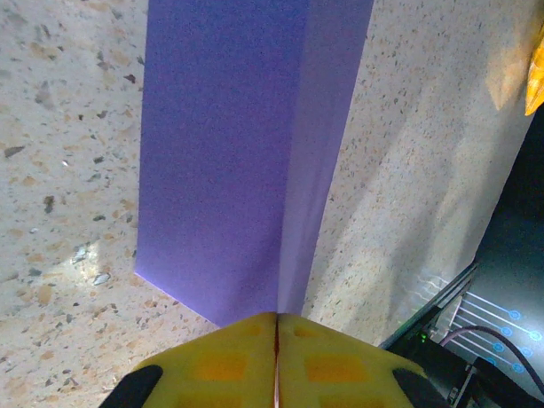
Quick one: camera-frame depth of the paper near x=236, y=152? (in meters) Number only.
0.090
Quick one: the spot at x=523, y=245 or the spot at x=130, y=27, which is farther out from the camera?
spot at x=523, y=245
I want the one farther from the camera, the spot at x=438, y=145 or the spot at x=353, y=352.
spot at x=438, y=145
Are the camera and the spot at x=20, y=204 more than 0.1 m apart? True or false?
False.
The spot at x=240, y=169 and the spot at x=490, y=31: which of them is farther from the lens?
spot at x=490, y=31
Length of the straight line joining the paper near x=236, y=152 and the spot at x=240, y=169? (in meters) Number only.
0.005
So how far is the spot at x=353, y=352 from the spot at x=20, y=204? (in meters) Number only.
0.079
